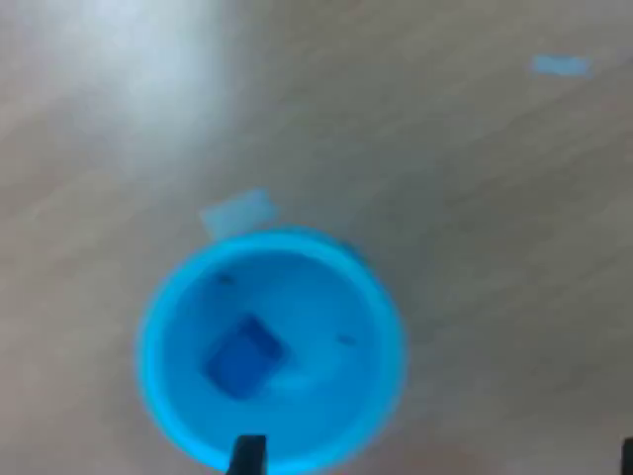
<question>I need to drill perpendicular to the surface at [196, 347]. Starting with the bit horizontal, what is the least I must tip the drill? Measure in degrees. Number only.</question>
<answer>15</answer>
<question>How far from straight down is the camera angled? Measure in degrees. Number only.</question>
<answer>12</answer>
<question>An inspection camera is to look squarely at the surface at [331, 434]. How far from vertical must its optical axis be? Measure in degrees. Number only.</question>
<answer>88</answer>
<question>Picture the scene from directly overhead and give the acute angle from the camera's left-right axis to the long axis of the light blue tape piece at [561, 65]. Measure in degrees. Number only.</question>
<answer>4</answer>
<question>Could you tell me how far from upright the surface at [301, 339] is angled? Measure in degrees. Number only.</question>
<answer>83</answer>
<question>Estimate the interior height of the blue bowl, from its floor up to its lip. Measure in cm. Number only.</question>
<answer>7.2</answer>
